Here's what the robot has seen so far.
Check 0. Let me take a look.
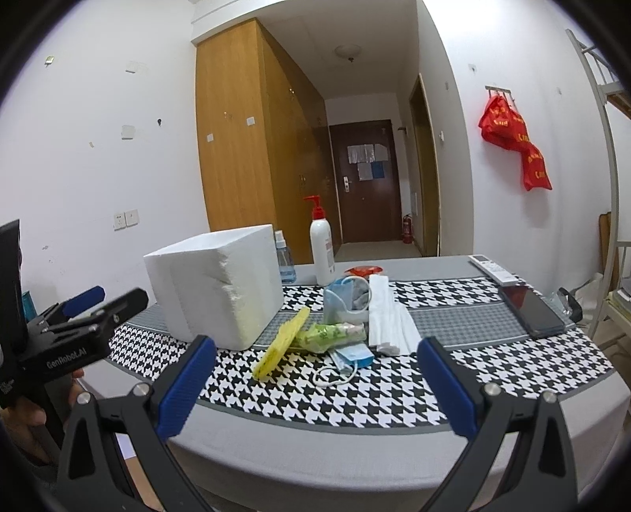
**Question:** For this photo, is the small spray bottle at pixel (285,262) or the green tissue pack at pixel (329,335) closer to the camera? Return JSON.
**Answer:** {"value": "green tissue pack"}

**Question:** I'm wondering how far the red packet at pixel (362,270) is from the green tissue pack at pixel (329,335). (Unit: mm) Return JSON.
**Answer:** {"value_mm": 277}

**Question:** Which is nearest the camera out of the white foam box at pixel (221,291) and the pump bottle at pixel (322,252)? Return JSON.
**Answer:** {"value": "white foam box"}

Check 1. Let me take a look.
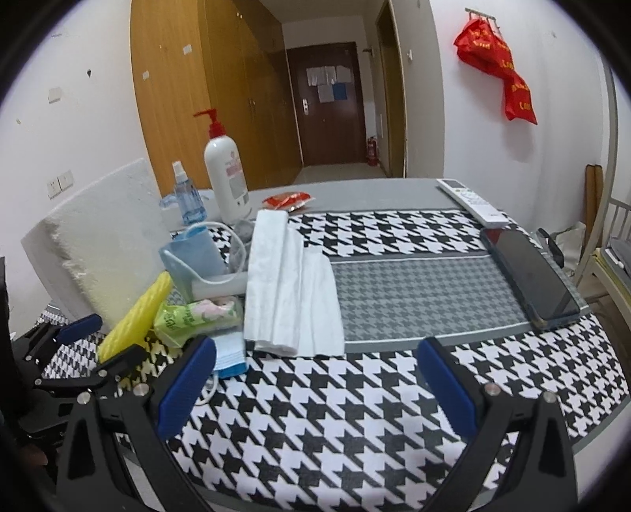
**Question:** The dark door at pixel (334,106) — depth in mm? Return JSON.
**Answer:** {"value_mm": 3065}

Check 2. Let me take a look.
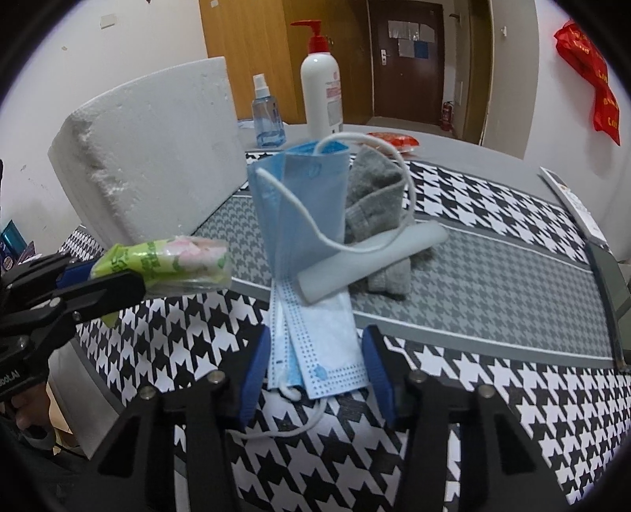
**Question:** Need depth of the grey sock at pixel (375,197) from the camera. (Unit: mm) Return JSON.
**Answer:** {"value_mm": 136}

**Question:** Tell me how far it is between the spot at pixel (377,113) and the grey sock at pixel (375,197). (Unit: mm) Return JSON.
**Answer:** {"value_mm": 3868}

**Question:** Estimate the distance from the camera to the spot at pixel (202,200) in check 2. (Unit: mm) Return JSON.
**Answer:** {"value_mm": 218}

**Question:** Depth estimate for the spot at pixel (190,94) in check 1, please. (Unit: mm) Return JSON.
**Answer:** {"value_mm": 1028}

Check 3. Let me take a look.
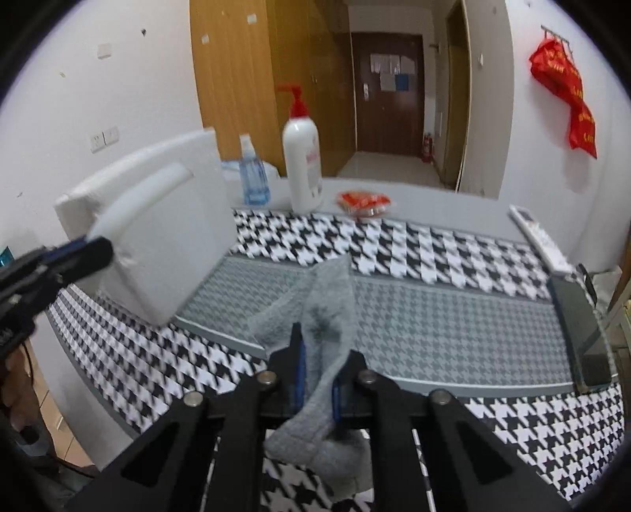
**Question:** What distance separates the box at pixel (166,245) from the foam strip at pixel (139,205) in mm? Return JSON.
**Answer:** {"value_mm": 53}

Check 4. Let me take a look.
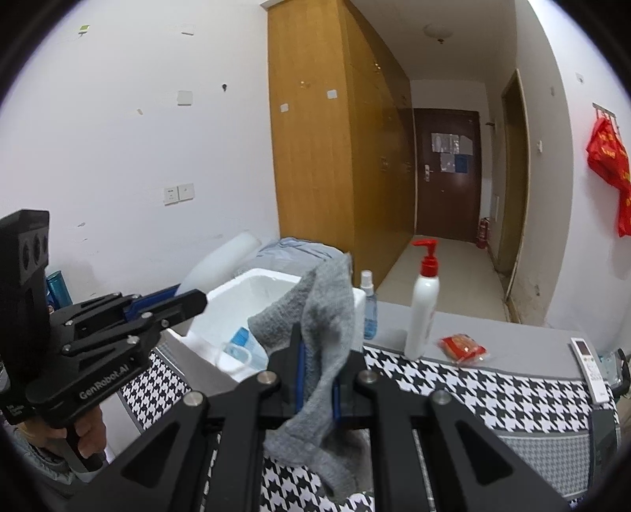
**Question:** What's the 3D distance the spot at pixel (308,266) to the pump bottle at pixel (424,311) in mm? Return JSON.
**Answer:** {"value_mm": 1076}

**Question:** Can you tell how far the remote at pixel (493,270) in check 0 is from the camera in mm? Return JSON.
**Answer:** {"value_mm": 437}

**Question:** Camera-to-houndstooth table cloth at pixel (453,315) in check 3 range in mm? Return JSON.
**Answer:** {"value_mm": 203}

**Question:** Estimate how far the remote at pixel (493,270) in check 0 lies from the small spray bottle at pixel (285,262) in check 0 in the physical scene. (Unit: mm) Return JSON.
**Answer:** {"value_mm": 500}

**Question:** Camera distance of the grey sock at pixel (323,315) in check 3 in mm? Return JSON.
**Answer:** {"value_mm": 98}

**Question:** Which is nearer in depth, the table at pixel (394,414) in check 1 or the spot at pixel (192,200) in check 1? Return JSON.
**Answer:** {"value": "table at pixel (394,414) in check 1"}

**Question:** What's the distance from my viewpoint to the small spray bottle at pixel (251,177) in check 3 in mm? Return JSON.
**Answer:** {"value_mm": 391}

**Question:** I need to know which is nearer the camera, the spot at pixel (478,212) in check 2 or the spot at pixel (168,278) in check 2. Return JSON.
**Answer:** {"value": "spot at pixel (168,278) in check 2"}

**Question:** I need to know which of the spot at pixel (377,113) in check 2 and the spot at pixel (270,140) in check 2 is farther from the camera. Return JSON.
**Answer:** {"value": "spot at pixel (377,113) in check 2"}

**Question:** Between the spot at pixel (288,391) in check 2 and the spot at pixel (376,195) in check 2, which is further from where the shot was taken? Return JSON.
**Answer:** {"value": "spot at pixel (376,195) in check 2"}

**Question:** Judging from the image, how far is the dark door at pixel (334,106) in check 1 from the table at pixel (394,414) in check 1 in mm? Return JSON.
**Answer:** {"value_mm": 3893}

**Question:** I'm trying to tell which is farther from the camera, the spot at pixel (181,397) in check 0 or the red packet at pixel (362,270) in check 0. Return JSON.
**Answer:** {"value": "red packet at pixel (362,270) in check 0"}

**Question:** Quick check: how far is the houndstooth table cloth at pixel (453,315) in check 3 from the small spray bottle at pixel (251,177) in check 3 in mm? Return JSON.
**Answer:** {"value_mm": 369}

